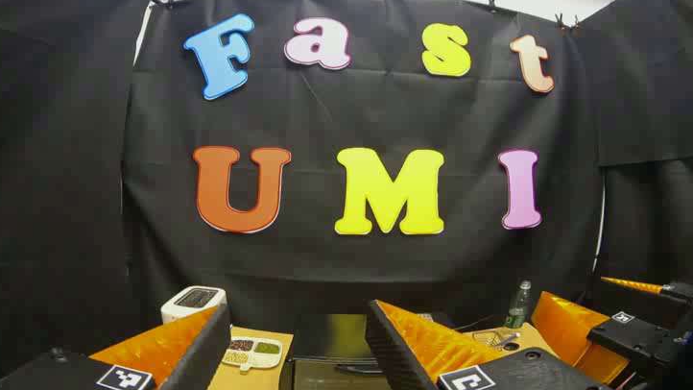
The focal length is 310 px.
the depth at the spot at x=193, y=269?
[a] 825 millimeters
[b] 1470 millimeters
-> a
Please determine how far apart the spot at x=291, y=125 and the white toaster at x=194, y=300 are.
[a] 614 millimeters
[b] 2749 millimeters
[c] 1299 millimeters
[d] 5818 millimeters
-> a
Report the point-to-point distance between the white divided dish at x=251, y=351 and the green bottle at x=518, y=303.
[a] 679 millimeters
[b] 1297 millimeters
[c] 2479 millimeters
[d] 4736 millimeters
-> a
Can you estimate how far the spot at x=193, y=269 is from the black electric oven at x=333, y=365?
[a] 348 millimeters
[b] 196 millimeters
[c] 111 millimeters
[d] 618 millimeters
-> d
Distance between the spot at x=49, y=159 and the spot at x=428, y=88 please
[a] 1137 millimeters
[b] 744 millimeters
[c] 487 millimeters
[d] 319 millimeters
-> a
